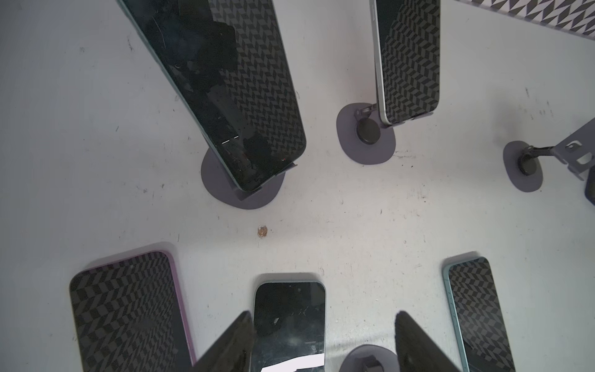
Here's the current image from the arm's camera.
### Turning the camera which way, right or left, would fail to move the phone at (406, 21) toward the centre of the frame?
Left.

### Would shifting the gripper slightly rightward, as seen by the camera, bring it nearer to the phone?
Yes.

